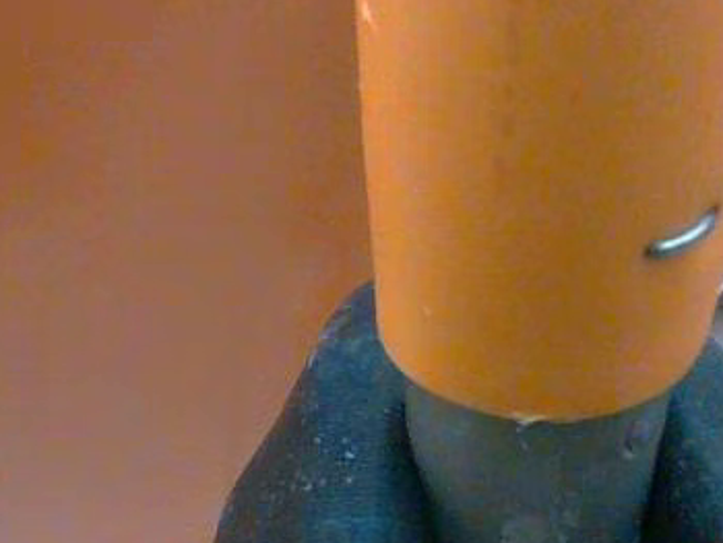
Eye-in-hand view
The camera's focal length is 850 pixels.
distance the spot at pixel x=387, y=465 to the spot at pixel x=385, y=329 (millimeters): 11
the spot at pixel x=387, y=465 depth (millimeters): 67
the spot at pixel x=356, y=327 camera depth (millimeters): 75
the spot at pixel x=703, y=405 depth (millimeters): 67
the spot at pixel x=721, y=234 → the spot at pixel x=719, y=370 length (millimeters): 18
